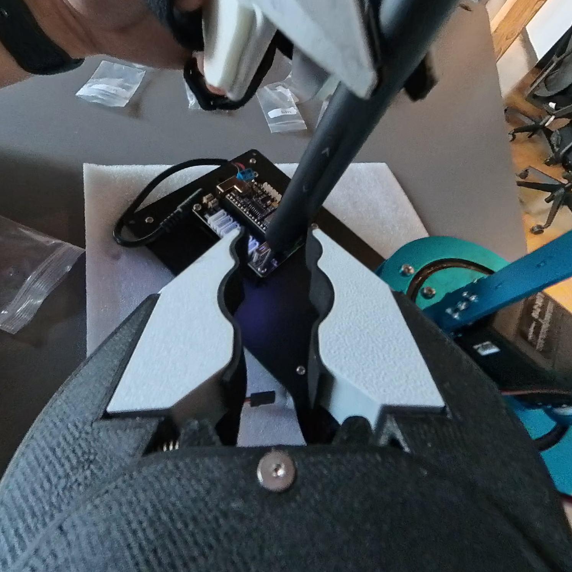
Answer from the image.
What distance separates the flat black plate @ (x=169, y=250) from the camera, in cm? Roughly is fine. Number only.
=> 20
Range to the matte grey counter @ (x=13, y=135), in cm? Roughly is fine. Number only.
=> 22
In terms of distance to the camera, which is greater: the small black circuit board @ (x=248, y=203) or point (x=143, y=483)?
=> small black circuit board @ (x=248, y=203)
Estimate the distance from the camera to point (x=505, y=12). (Unit: cm) Roughly is fine. Number only.
=> 194
Which sits further from the lens, point (x=553, y=200) or point (x=90, y=192)?
=> point (x=553, y=200)
